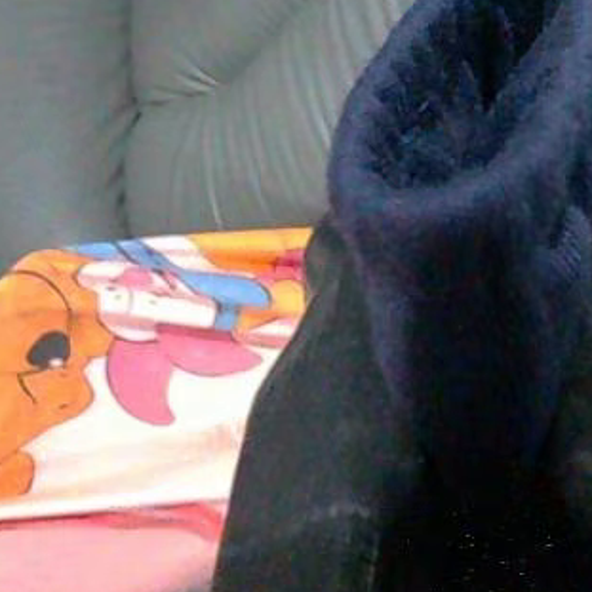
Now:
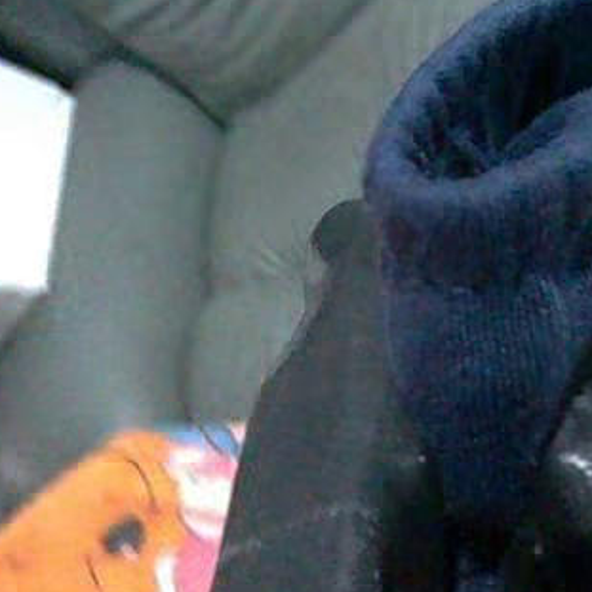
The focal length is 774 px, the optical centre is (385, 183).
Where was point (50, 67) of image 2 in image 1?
out of view
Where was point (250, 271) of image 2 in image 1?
[174, 88]
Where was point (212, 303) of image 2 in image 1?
[140, 127]
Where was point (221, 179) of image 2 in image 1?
out of view
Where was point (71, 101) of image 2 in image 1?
out of view
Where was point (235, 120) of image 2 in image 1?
out of view
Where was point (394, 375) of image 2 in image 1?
on the gripper
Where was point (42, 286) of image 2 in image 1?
out of view
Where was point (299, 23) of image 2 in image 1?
out of view
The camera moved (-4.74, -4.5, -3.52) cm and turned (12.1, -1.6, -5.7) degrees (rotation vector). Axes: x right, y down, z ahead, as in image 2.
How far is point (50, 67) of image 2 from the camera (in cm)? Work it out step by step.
In image 1: out of view, so can't triangulate
Depth ~ 106.3 cm
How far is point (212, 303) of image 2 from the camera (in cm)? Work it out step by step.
In image 1: (140, 127)
Lens distortion: small
With the camera's turn undone = (140, 127) rotated by (-12.1, 1.6, 5.7) degrees = (161, 268)
Shift in x = 161 - 212 = -51 px
Pixels from centre = 161 - 385 = -224 px
Depth = (focal length * move right - pixels from centre * move ahead) / shift = (774 * (-4.74) - (-224) * (-3.52)) / (-51) = (-3668.76 - 788.48) / (-51) = -4457.24 / (-51) = 87.4 cm
